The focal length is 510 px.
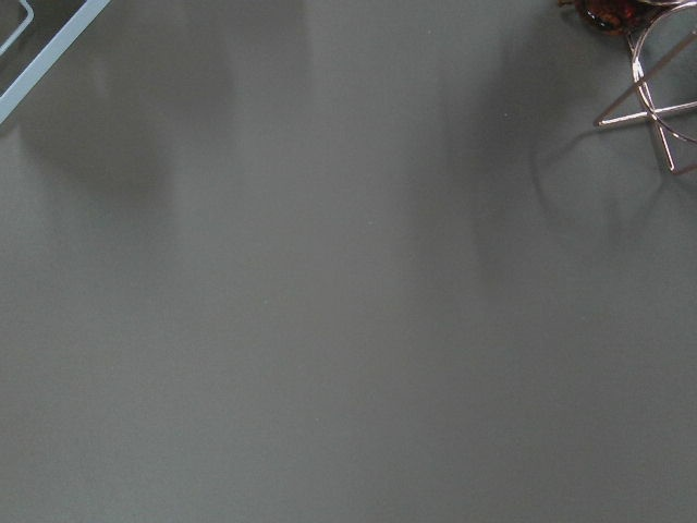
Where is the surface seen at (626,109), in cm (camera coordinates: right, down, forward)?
(21.7, -12.1, 39.5)

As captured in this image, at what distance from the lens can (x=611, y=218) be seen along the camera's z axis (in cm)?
38.5

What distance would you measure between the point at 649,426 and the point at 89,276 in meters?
0.414

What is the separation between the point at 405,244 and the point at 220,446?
0.618 feet

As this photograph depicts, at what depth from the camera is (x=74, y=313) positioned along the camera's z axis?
0.339 metres

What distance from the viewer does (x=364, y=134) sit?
1.219ft

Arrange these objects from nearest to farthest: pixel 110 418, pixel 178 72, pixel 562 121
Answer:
pixel 110 418 < pixel 178 72 < pixel 562 121

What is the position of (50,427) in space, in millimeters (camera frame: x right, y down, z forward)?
(-196, 107, 331)

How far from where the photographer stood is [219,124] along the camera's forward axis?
0.362m

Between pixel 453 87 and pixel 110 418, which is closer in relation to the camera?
pixel 110 418

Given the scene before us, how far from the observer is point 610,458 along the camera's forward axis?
1.204ft

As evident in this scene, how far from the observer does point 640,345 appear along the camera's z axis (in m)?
0.378

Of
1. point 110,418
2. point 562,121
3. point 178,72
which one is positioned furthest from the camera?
point 562,121

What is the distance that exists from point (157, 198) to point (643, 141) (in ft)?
1.207

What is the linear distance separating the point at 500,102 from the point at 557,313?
16.3 centimetres

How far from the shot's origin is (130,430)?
335mm

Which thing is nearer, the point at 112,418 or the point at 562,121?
the point at 112,418

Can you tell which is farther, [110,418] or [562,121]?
[562,121]

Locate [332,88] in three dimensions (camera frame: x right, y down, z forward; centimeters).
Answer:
(-1.2, -12.9, 37.3)

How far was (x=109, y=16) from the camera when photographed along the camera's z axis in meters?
0.362

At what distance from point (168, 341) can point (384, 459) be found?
0.554ft

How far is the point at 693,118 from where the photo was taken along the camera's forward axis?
0.401m

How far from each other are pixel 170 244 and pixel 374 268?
14.3 centimetres
